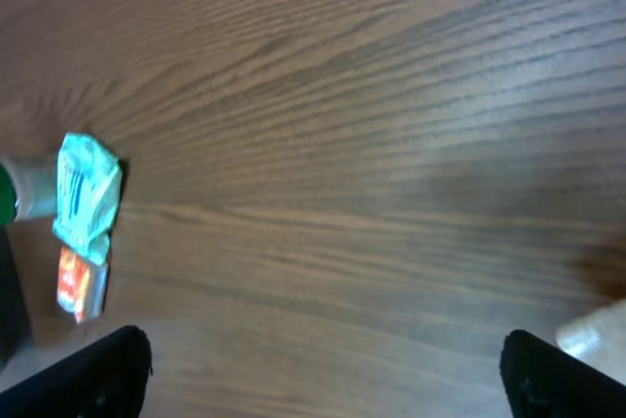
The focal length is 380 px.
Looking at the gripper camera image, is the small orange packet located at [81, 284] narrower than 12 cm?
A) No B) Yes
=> B) Yes
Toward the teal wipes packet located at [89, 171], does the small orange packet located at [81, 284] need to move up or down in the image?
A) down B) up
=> B) up
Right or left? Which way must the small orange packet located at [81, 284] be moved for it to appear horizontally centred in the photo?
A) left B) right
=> B) right
